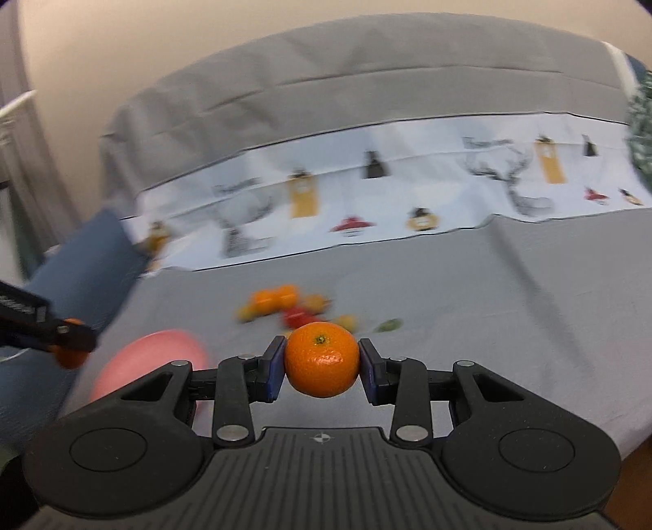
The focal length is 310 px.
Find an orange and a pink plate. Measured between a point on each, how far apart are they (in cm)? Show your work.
Orange: pixel (322, 356), depth ≈ 11.8 cm
Pink plate: pixel (146, 354), depth ≈ 40.4 cm
Difference across the image ≈ 28.9 cm
Depth difference = 40.4 - 11.8 = 28.6 cm
Total distance = sqrt(difference across the image^2 + depth difference^2) = sqrt(28.9^2 + 28.6^2) = 40.7 cm
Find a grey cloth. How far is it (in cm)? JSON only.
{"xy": [340, 74], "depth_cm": 57.1}
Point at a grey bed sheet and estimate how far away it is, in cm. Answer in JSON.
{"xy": [549, 304], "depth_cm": 32.1}
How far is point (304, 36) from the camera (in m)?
0.541
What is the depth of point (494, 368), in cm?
28.6
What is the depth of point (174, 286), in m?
0.553
